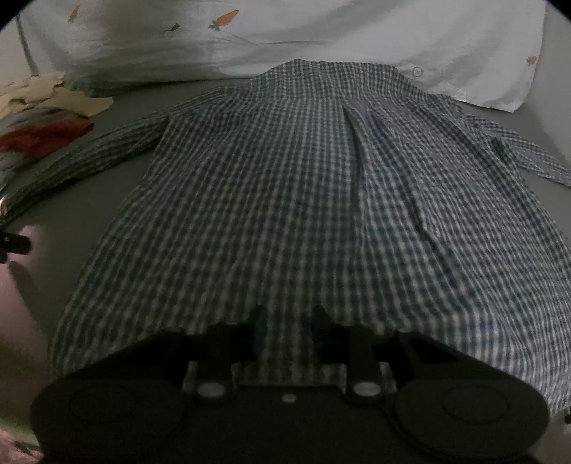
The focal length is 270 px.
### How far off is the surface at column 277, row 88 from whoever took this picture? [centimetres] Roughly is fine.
41cm.

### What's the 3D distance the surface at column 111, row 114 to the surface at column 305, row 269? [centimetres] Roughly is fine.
56cm.

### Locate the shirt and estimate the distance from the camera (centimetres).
column 286, row 200, 23cm

